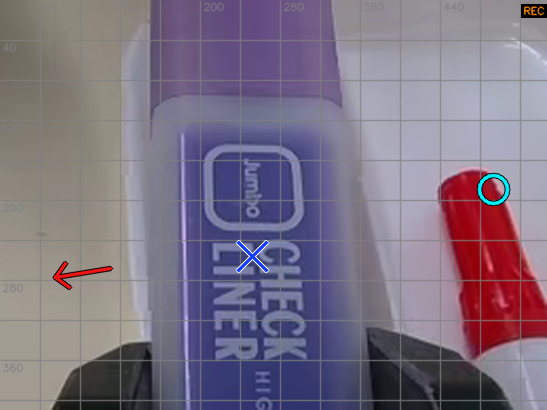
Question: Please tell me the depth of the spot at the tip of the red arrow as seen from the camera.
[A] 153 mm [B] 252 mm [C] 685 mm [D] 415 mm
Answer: [A] 153 mm

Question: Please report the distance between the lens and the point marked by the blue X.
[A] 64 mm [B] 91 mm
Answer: [B] 91 mm

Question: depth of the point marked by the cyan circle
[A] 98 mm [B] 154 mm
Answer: [B] 154 mm

